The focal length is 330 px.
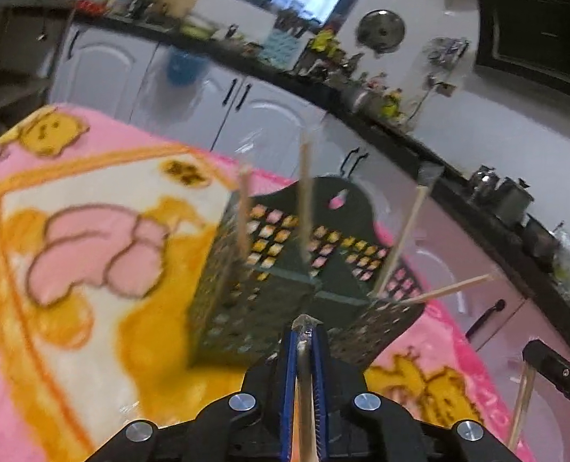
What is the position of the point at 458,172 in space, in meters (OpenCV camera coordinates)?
(0.716, -0.259, 1.219)

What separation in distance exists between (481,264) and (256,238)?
1.724ft

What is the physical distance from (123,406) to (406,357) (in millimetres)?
331

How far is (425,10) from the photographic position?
166.8cm

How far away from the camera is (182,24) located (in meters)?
1.388

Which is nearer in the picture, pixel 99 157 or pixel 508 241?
pixel 99 157

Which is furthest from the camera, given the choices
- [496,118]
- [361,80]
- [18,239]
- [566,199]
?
[361,80]

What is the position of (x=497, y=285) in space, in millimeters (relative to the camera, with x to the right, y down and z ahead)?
(410, 96, 533)

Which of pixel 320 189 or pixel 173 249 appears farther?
pixel 173 249

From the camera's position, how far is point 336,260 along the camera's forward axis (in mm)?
287

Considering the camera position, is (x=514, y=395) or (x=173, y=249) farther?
(x=514, y=395)

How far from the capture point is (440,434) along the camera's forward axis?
0.203 ft

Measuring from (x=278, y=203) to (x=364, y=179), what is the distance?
862 millimetres

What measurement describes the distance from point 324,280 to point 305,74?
5.672ft

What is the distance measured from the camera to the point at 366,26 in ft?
5.547

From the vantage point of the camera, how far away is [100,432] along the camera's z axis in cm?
15.5

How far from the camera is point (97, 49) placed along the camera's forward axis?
1065 millimetres

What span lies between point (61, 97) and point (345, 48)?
1567 mm

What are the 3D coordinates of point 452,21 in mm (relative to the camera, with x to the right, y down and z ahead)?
(1054, -1402, 1615)

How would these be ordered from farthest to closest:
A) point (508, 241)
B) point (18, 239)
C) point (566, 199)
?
point (566, 199) → point (508, 241) → point (18, 239)

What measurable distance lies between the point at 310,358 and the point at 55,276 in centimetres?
24.6

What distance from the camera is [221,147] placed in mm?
1455

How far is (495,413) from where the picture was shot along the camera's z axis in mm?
352
